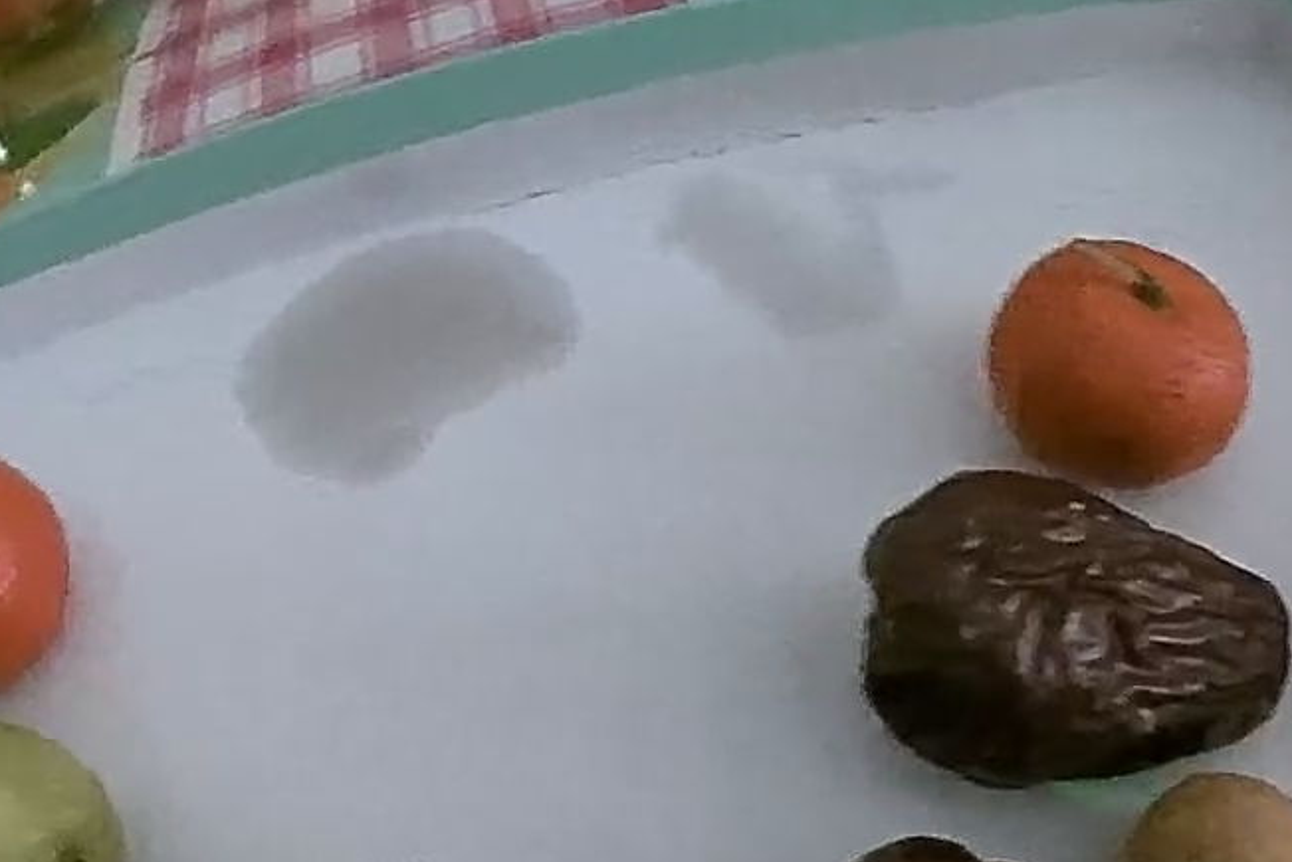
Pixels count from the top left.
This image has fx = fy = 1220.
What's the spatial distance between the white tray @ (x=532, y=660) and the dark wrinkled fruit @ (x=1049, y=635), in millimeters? ~73 millimeters
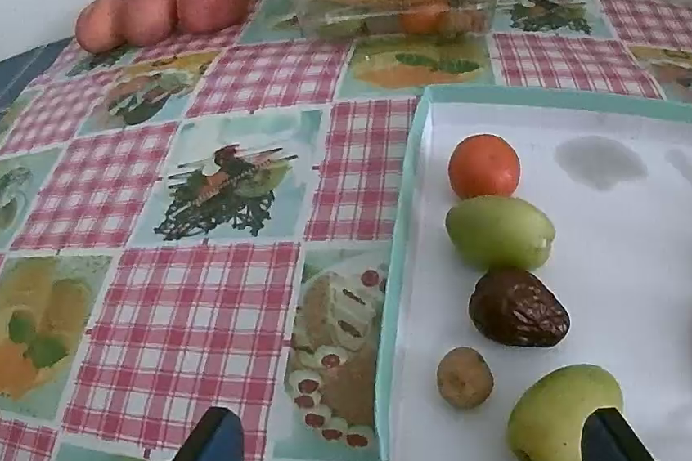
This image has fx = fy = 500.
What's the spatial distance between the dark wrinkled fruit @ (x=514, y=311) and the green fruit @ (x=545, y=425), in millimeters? ~54 millimeters
